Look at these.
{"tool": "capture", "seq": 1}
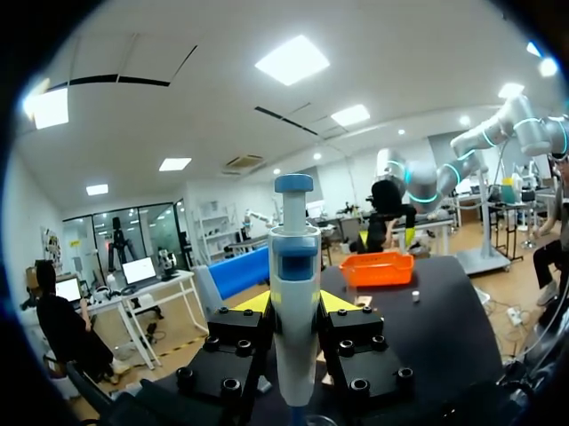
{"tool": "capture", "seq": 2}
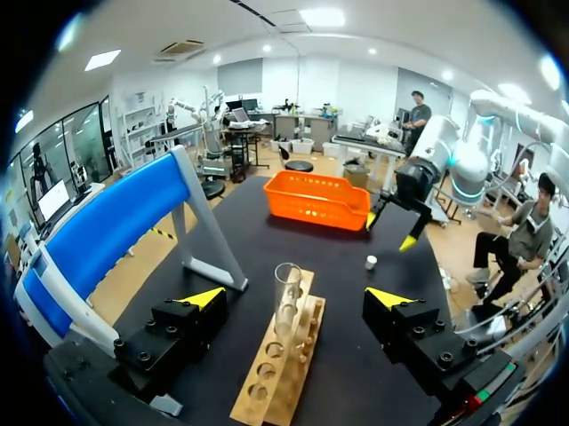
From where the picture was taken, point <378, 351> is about 0.24 metres away.
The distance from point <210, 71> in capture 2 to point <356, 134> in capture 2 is 5.53 metres.
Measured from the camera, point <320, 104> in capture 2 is 4.27 metres away.
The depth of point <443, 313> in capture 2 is 0.28 metres.
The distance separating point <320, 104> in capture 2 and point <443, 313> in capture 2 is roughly 5.21 metres.
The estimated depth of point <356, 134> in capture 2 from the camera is 1.81 metres.
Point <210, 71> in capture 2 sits 4.07 metres from the camera.
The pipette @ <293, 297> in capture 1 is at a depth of 0.08 metres.
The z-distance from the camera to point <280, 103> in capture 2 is 4.58 metres.
